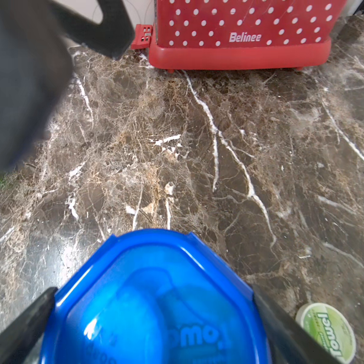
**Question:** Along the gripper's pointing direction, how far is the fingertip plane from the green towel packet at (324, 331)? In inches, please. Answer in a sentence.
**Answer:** Along the gripper's pointing direction, the green towel packet at (324, 331) lies ahead of the fingertips by 1.9 in.

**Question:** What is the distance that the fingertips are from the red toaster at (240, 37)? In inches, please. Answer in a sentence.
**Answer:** The red toaster at (240, 37) is located 13.1 in from the end effector's fingertips.

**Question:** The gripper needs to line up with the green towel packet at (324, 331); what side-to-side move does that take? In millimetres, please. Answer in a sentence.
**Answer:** The side offset from the fingertips to the green towel packet at (324, 331) works out to 157 mm to the right.

